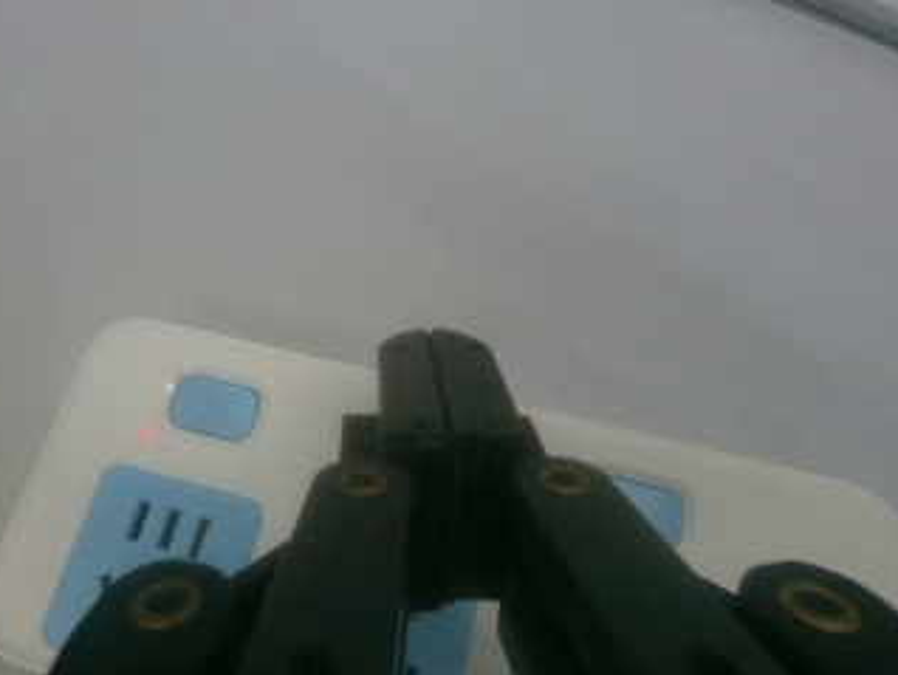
Where should a robot be, right or left of the power strip, to pull it away from the side edge of the picture it's nearest?
right
Poking the pale blue button at (216, 402) so it moves toward the image's vertical centre line: left or right side?
left
